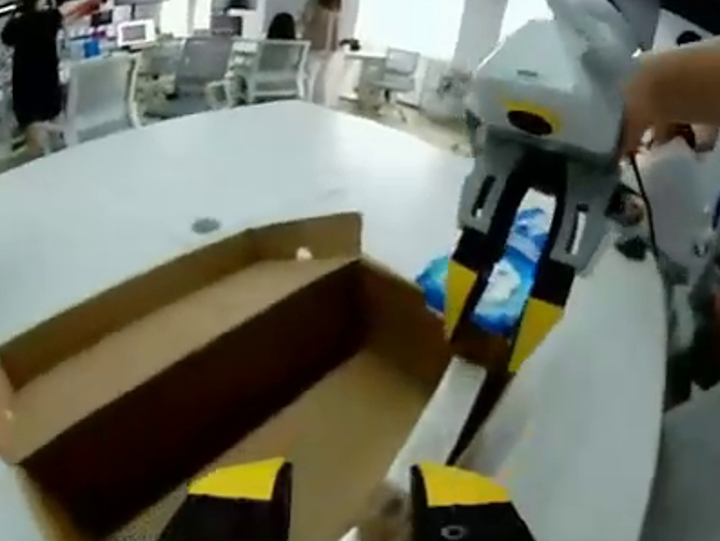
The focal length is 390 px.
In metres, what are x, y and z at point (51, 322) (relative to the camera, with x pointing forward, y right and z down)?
(0.248, -0.264, 0.042)

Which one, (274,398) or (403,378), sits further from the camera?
(403,378)

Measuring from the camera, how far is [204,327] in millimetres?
243

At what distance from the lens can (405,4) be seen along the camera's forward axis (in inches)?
167.88

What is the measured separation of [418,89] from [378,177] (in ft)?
14.927

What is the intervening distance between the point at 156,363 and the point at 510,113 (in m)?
0.238

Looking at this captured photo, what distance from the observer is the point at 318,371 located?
0.320 metres

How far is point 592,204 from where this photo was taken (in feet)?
0.587

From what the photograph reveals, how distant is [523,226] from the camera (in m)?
0.521

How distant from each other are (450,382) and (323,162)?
57.9 cm

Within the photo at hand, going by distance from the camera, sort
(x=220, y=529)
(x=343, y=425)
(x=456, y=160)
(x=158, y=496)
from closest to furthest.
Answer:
(x=220, y=529) → (x=158, y=496) → (x=343, y=425) → (x=456, y=160)

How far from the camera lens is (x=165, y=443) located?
0.680ft

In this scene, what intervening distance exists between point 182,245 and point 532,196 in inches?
27.88

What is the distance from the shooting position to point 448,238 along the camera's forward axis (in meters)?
0.556

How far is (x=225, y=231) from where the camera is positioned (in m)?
0.484

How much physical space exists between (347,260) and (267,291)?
7.0 cm

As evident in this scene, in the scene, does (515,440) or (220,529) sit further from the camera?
(515,440)

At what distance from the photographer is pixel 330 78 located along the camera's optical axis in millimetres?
3447

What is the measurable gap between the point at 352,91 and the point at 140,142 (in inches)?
172.14

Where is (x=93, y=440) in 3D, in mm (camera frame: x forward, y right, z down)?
(160, -148, 93)

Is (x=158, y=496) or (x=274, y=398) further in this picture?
(x=274, y=398)

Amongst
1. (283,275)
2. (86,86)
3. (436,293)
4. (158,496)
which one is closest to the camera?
(158,496)

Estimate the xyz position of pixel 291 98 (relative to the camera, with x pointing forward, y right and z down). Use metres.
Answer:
(2.980, -0.575, -1.453)
